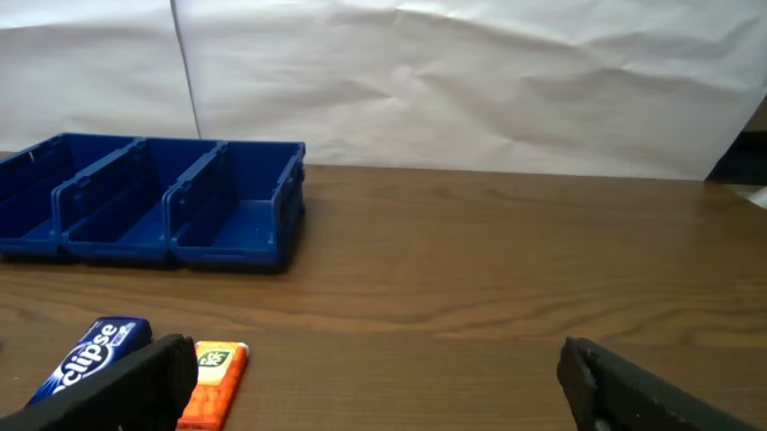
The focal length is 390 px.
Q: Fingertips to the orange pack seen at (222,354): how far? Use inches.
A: 8.6 inches
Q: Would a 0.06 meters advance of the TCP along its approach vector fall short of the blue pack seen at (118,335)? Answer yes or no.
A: Yes
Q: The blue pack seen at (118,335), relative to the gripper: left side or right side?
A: Left
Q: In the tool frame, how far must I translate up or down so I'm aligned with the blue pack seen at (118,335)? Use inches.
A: Down: 5.1 inches
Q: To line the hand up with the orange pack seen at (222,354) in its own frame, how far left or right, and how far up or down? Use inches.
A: Left: 4.5 inches and down: 5.5 inches
